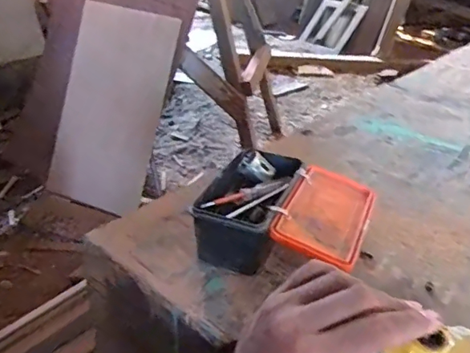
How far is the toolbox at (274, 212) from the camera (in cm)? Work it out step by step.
Edges: (191, 212), (371, 212)
Physical size ≈ 18.1 cm
Apparent size = 371 - 191 = 180 px
Focal length ≈ 490 px
Depth = focal length × physical size / apparent size = 490 × 18.1 / 180 = 49.3 cm
